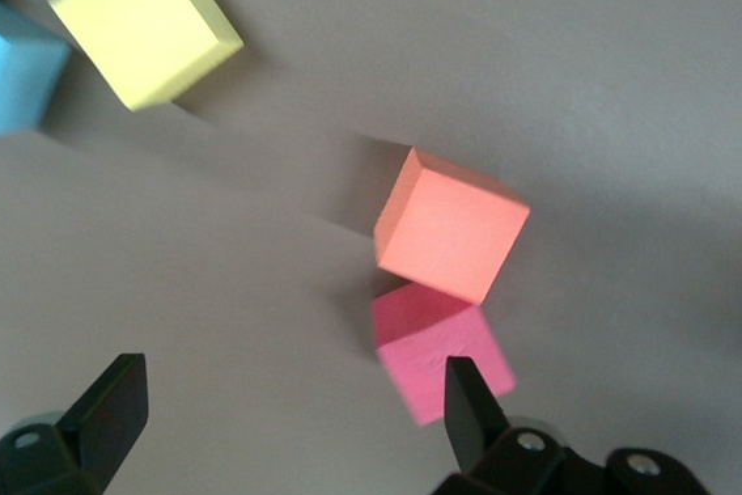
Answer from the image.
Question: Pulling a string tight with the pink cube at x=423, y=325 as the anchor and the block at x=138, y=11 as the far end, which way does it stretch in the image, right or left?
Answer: left

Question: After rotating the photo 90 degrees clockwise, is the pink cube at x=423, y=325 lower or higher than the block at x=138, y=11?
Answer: lower

